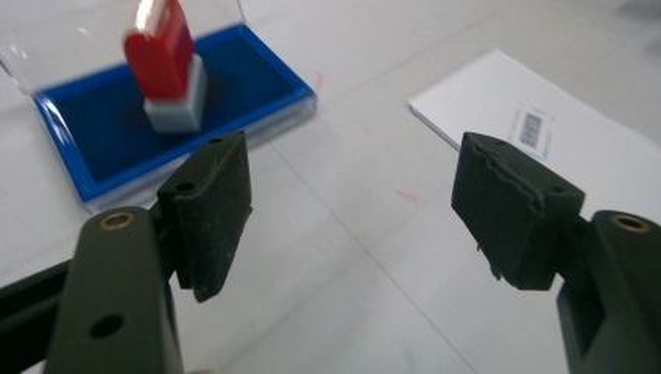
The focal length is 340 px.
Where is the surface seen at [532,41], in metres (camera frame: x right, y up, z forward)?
(0.169, 0.123, 0.282)

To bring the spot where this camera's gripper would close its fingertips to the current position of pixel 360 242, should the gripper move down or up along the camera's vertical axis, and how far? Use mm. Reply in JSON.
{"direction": "down", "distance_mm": 33}

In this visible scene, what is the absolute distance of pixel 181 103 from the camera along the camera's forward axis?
17.2 centimetres

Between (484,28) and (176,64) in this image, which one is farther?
(484,28)

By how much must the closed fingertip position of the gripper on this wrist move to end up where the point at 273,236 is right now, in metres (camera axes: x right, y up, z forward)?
(-0.033, -0.029, 0.062)

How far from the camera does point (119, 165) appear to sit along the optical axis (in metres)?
0.167

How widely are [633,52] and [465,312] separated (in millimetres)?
291

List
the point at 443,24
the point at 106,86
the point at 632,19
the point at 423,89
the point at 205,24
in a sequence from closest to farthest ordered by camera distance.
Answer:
the point at 106,86 → the point at 423,89 → the point at 205,24 → the point at 443,24 → the point at 632,19

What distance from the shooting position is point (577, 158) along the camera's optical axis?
0.698ft

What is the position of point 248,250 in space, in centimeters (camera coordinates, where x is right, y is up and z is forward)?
(-4.0, -3.1, 16.5)

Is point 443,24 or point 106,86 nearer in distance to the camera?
point 106,86

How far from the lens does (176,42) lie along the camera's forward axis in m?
0.158

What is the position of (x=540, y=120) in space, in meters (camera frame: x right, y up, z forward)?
(0.142, 0.045, 0.228)

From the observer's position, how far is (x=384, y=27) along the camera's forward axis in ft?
0.899

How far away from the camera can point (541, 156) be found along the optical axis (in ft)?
0.691

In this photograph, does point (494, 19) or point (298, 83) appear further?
point (494, 19)

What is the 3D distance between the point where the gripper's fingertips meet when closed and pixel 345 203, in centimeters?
7.7

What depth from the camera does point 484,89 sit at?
24.0cm

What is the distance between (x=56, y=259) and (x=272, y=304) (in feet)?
0.330

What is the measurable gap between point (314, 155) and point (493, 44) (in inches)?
7.40

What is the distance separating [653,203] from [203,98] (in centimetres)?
27.0

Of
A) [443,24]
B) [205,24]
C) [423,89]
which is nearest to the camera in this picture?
[423,89]

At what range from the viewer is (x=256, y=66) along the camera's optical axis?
0.215m

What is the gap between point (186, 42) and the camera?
16.8cm

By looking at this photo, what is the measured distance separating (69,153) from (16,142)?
47 millimetres

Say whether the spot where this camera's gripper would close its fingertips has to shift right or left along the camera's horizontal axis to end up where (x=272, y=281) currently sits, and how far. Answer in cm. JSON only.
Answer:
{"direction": "left", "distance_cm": 3.2}
